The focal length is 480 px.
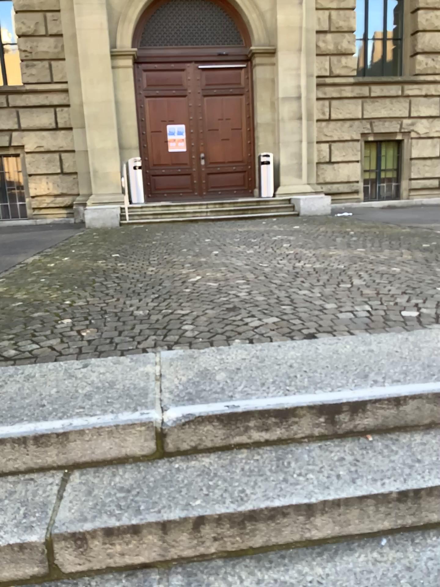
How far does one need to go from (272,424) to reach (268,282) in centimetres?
215

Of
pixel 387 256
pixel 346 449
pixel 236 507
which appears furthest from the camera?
pixel 387 256

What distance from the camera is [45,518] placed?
1.42 metres

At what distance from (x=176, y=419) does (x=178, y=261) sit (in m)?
3.24

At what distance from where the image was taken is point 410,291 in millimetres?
3293

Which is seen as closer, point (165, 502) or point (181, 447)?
point (165, 502)

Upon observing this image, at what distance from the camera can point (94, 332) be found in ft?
9.00

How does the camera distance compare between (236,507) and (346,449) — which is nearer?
(236,507)

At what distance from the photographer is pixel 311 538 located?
1.47 metres

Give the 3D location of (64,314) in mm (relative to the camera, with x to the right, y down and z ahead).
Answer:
(-1031, 180, 3193)

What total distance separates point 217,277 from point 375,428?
2.46 metres

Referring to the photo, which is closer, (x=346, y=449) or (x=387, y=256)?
(x=346, y=449)

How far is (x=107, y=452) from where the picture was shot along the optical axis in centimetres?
168

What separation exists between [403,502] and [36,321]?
239cm

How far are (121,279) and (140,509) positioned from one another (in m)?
2.93

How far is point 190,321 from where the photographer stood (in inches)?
114

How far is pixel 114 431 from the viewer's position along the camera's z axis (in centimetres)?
169

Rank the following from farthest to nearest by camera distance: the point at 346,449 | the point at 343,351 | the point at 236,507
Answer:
the point at 343,351
the point at 346,449
the point at 236,507

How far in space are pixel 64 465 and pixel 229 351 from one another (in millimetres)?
952

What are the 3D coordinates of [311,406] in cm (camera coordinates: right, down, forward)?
(34, 44, 177)

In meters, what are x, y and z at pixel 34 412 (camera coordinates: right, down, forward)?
(-0.69, 0.47, 1.79)

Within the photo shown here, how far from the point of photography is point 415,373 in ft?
6.43

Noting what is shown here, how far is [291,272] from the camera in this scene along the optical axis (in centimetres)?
411
